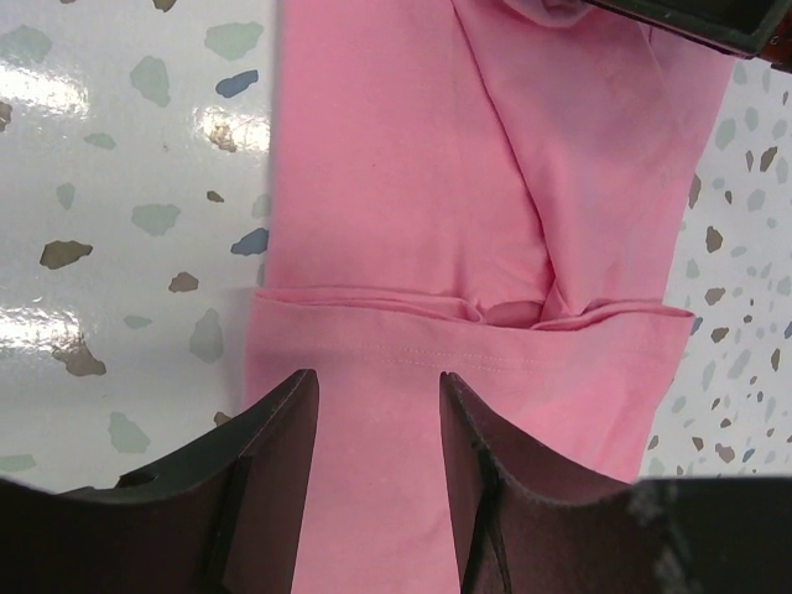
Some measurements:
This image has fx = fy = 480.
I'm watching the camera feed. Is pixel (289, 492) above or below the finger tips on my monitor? below
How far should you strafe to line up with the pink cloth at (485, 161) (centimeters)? right by 4.6 centimeters
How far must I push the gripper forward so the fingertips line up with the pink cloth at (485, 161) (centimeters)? 11.0 centimeters
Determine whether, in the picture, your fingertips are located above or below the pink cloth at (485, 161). below
